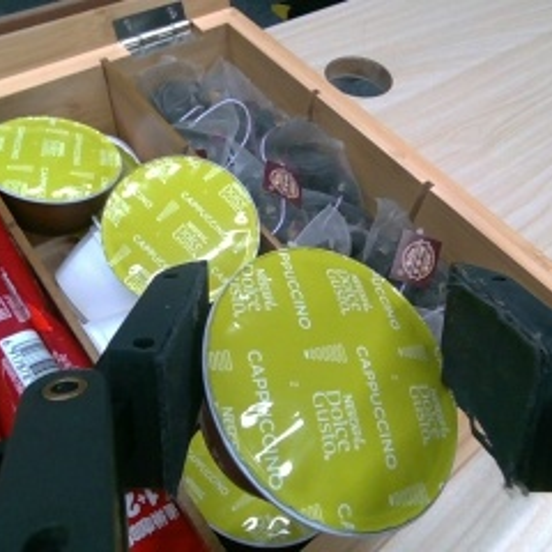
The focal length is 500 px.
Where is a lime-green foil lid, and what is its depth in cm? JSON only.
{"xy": [327, 403], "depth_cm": 8.8}
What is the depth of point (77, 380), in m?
0.067
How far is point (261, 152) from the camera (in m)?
0.220
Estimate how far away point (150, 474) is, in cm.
7.4
